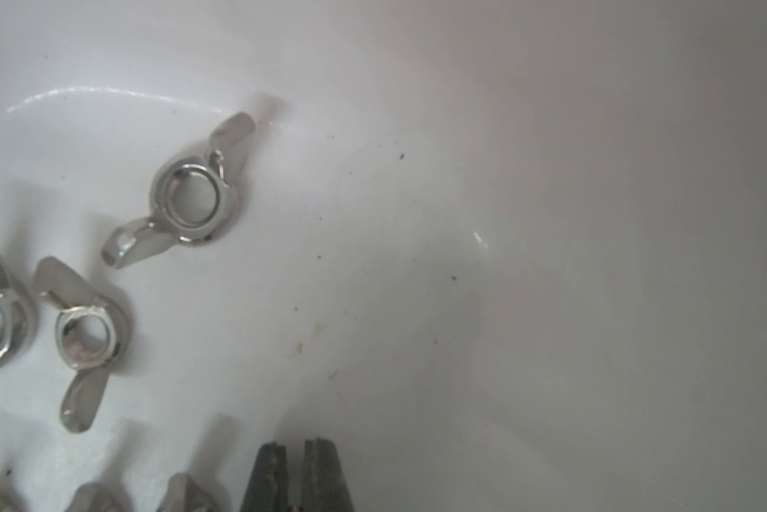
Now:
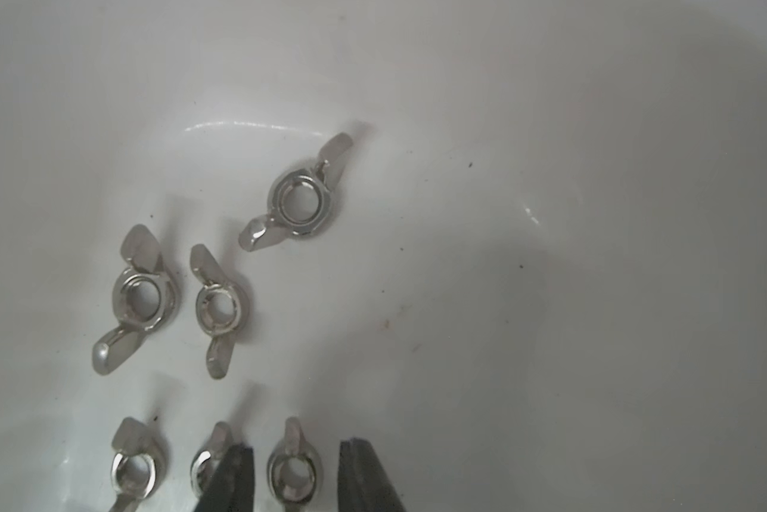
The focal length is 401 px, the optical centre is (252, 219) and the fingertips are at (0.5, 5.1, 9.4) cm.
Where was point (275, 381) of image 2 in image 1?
[163, 419]
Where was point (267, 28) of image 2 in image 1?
out of view
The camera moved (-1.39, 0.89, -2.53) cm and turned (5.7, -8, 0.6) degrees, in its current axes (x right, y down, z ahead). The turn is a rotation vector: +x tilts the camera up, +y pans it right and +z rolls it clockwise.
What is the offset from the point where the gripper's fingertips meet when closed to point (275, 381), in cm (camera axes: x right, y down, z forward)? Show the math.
Match in image 1: (163, 419)
Lens distortion: small
Without the rotation = (163, 419) rotated by (-5.7, 8, -0.6) degrees = (219, 467)
Disparity in y = 467 - 381 = 86 px
Pixels from centre = 467 - 219 = 248 px
Depth = (focal length · move down - pixels from centre · move ahead) / disparity = (401 · 0.89 - 248 · (-2.53)) / 86 = (356.89 - (-627.44)) / 86 = 984.33 / 86 = 11.4 cm
Right of the camera ≈ 0.7 cm
Down from the camera ≈ 4.3 cm
Offset = (right, down, depth) - fingertips = (0.7, 4.3, 11.4) - (0.5, 5.1, 9.4) = (0.2, -0.8, 2.0) cm
Between the fingers? no
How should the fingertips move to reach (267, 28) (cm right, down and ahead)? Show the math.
Match in image 1: out of view, so can't triangulate
Estimated depth ≈ 10.3 cm
Right of the camera ≈ 0.4 cm
Down from the camera ≈ -4.6 cm
Offset = (right, down, depth) - fingertips = (0.4, -4.6, 10.3) - (0.5, 5.1, 9.4) = (-0.1, -9.7, 0.9) cm
Between the fingers? no
